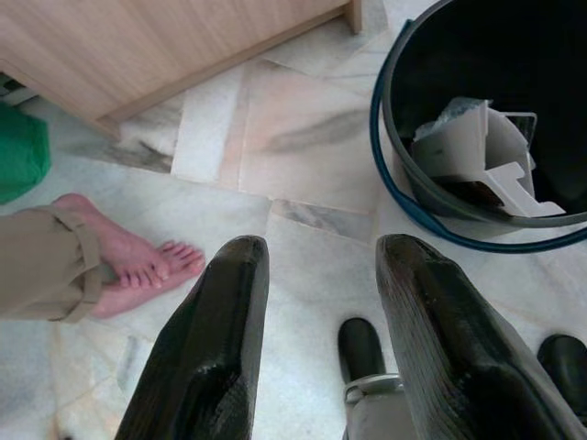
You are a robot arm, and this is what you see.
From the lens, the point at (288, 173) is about 73.2cm away.
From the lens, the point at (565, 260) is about 61.0cm away.
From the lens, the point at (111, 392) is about 69.5cm away.
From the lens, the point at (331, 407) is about 62.7cm away.
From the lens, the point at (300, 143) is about 74.3cm away.
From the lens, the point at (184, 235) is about 74.0cm away.
